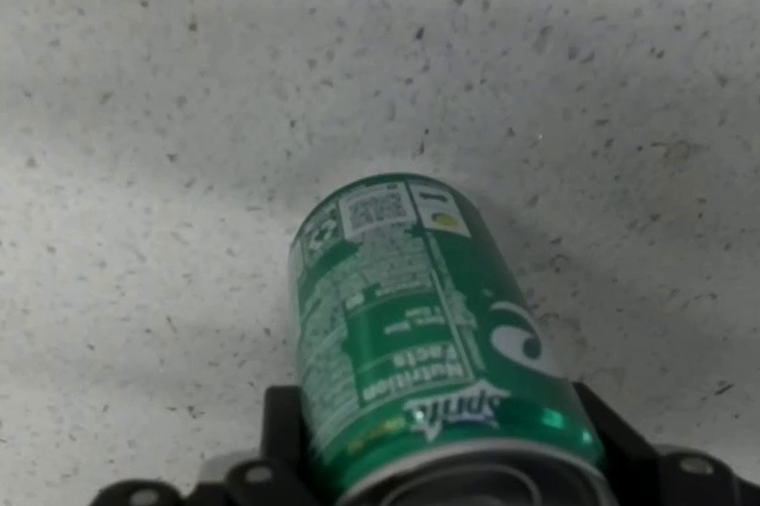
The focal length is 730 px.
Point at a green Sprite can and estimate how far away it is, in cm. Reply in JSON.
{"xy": [457, 447], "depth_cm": 12.3}
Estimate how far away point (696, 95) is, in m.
0.189
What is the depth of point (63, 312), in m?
0.216
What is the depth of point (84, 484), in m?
0.261
